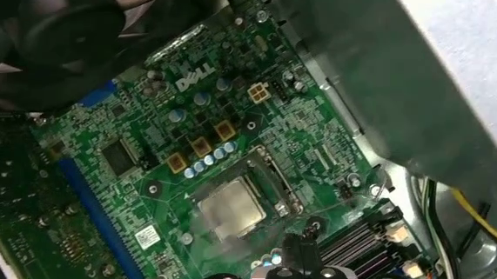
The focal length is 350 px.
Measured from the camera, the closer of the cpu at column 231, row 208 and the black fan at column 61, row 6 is the black fan.
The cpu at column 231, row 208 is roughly 3 centimetres across.
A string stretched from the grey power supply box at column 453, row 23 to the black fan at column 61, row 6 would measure 12 centimetres.
